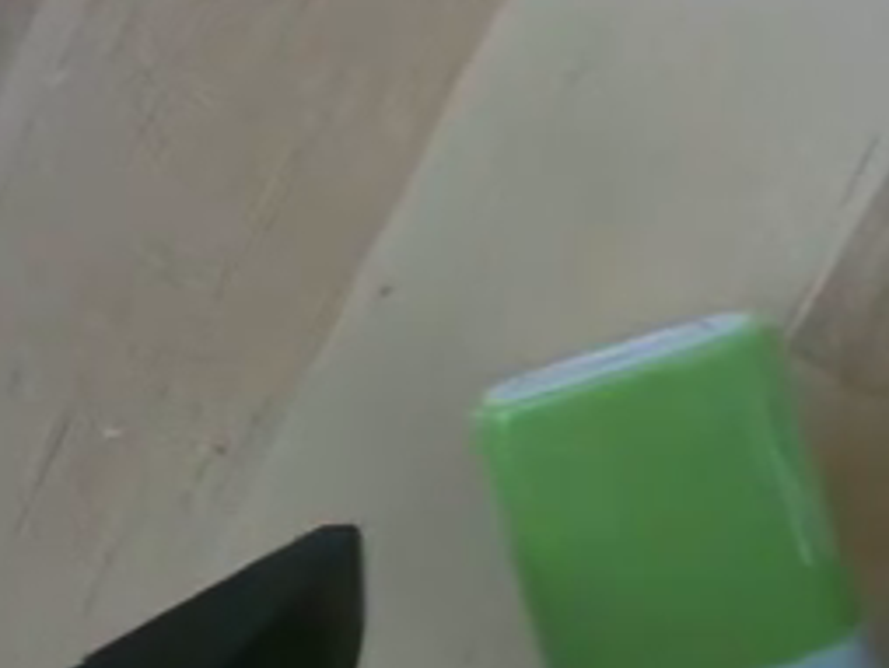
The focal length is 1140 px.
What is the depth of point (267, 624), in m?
0.081
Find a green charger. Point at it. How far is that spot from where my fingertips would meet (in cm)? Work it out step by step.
Where the fingertips would meet: pixel (675, 565), depth: about 11.0 cm
Green charger: pixel (687, 596), depth: about 9.6 cm
Forward = object depth - fingertip depth = 9.6 - 11.0 = -1.4 cm
Right of the fingertips: about 0.0 cm
Down from the fingertips: about 0.0 cm
Distance = sqrt(forward^2 + right^2 + down^2) = sqrt((-1.4)^2 + 0.0^2 + 0.0^2) = 1.4 cm
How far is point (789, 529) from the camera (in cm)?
9.6
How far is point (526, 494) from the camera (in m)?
0.098
